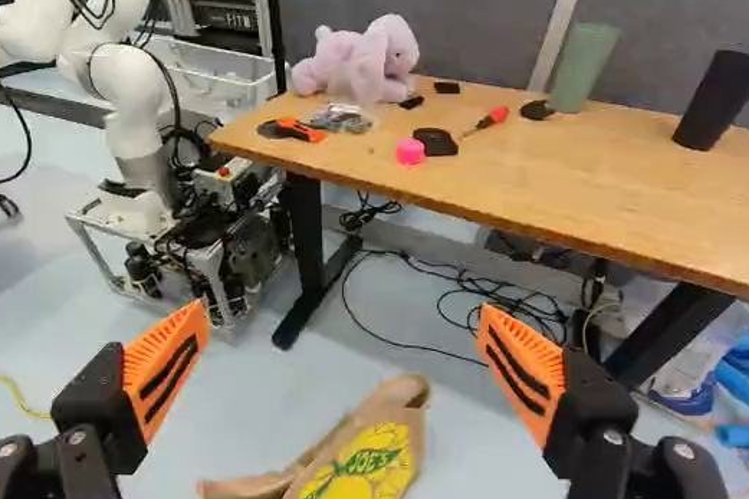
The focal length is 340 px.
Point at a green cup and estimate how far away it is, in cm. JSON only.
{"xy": [582, 69], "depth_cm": 71.5}
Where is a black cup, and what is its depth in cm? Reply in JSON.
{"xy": [719, 99], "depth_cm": 59.6}
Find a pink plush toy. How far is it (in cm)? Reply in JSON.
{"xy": [360, 59], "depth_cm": 73.5}
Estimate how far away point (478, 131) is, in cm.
70.3
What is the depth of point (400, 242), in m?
1.44
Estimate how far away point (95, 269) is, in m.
1.39
